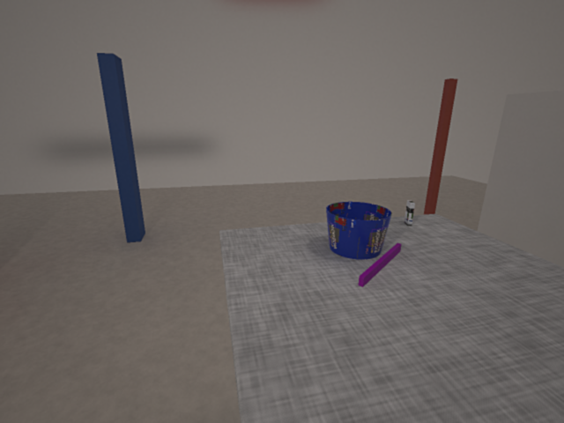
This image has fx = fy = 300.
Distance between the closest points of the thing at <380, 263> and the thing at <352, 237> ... 0.6 inches
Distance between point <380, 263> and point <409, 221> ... 11.0 inches
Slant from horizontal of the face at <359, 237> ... 82 degrees
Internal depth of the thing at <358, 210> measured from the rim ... 3.2 inches
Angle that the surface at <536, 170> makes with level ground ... 90 degrees
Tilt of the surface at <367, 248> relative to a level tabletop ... 82 degrees
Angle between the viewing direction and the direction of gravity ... 73 degrees
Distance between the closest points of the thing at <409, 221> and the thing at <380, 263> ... 6.6 inches
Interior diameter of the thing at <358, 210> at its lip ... 4.9 inches
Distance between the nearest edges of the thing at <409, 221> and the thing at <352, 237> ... 6.0 inches
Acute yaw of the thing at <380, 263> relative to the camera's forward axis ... 39 degrees
